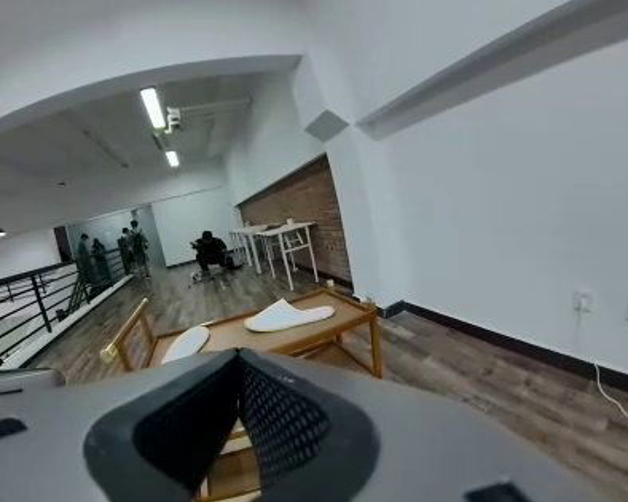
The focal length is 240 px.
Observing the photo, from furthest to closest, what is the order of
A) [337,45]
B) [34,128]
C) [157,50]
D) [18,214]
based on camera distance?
[18,214] → [34,128] → [337,45] → [157,50]

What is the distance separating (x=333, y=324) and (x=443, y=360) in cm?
105.3

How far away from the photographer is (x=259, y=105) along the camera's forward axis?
3060 millimetres

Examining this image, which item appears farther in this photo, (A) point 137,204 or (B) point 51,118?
(A) point 137,204

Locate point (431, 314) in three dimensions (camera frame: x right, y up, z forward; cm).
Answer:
(85.3, -45.3, 174.8)

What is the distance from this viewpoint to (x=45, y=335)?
1794 mm

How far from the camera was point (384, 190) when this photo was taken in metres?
1.806

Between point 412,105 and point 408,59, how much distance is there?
1.006 feet

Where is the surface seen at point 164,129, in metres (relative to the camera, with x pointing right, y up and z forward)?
(-2.353, 2.031, 3.160)

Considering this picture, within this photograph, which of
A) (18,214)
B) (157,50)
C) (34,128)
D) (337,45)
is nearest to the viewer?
(157,50)

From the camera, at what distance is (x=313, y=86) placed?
5.251ft

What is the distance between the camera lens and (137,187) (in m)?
4.333

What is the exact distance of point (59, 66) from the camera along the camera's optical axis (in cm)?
74.7

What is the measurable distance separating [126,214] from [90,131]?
216.2 cm

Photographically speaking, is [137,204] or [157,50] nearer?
[157,50]

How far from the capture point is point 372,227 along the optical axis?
1808mm

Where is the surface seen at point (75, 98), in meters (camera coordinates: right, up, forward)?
(-1.534, 1.062, 0.920)

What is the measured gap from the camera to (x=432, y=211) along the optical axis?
153.8 cm

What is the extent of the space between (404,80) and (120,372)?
2.841 metres

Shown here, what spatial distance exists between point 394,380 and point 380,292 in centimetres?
75.5

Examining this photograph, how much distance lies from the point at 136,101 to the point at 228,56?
248.1 centimetres

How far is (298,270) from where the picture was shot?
374.6cm

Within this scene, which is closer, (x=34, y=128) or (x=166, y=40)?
(x=166, y=40)
